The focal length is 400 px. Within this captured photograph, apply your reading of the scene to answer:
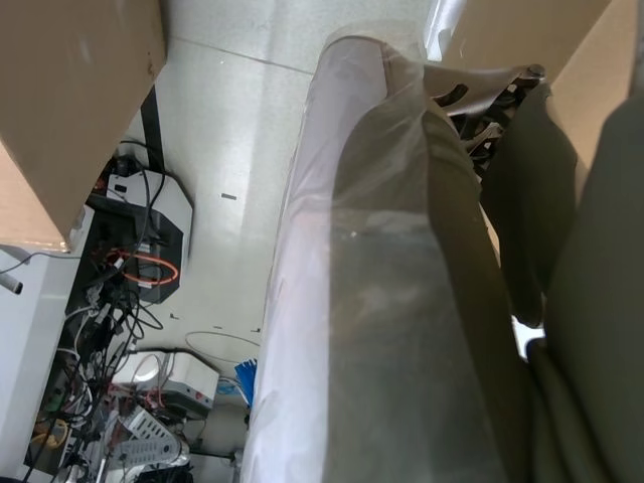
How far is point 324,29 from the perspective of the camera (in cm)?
66.9
